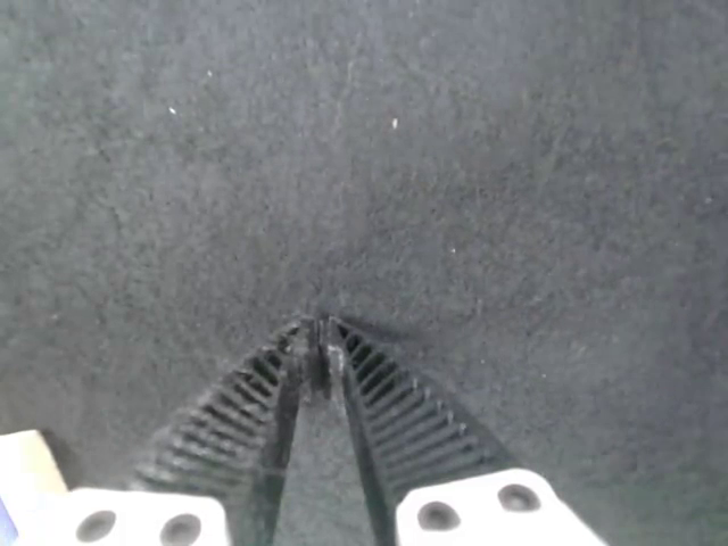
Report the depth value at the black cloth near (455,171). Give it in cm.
About 11.4 centimeters.
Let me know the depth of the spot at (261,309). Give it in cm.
About 12.4 centimeters.
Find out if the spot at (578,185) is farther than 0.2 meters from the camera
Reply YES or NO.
NO.
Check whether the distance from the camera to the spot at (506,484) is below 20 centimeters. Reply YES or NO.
YES.
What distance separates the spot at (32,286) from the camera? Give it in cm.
About 12.6 centimeters.
